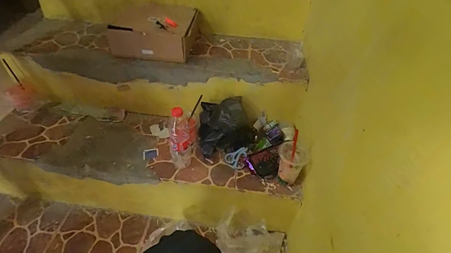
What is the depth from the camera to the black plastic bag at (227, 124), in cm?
88.6
